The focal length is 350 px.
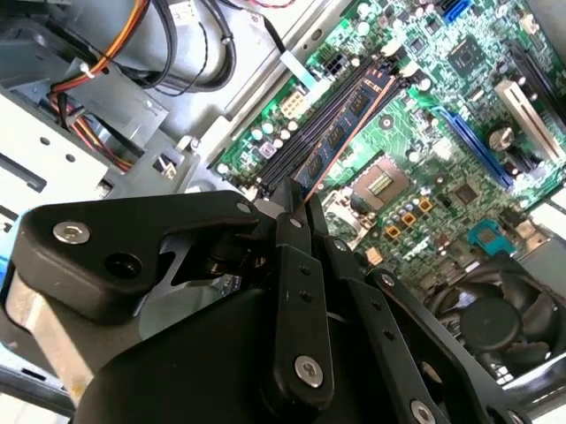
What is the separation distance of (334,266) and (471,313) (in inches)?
8.61

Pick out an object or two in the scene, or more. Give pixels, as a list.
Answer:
- ram [349,132]

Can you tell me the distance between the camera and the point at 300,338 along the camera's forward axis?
68 millimetres

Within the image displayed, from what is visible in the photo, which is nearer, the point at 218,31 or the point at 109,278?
the point at 109,278

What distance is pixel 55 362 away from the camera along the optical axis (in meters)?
0.06

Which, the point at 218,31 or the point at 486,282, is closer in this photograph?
the point at 218,31

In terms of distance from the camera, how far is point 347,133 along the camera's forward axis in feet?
0.50

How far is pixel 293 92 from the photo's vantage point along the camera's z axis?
260mm

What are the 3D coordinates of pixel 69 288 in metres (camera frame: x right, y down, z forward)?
(-0.039, 0.014, 0.063)

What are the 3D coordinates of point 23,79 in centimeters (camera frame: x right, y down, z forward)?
(-15.7, -8.0, 21.0)

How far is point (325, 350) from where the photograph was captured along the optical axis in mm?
68

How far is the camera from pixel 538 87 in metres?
0.27

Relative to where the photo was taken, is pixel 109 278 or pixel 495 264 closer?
pixel 109 278

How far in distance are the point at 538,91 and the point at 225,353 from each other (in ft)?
1.02

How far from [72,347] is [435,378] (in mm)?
84

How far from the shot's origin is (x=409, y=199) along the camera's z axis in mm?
314

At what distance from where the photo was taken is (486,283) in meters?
0.28

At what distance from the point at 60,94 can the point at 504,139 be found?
32.9 centimetres
